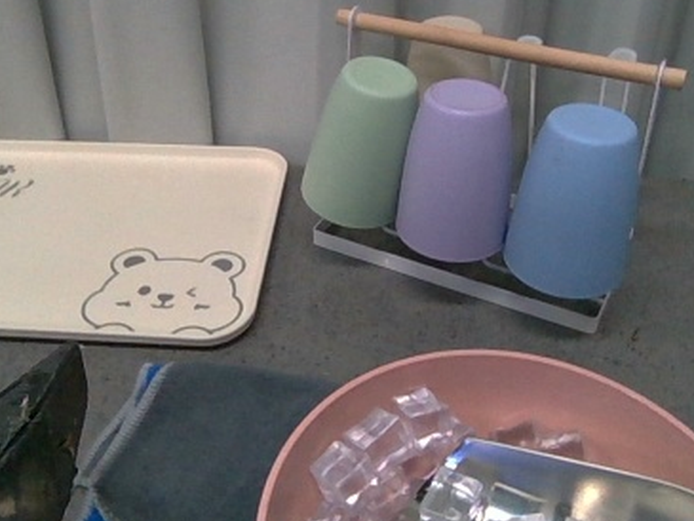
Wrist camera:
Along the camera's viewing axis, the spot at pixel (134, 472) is 42.2 centimetres out.
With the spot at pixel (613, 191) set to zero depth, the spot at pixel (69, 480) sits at -35.3 centimetres.
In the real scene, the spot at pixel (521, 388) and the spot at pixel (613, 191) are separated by 14.3 centimetres, point to point.
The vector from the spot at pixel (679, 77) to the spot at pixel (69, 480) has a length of 47.4 centimetres.
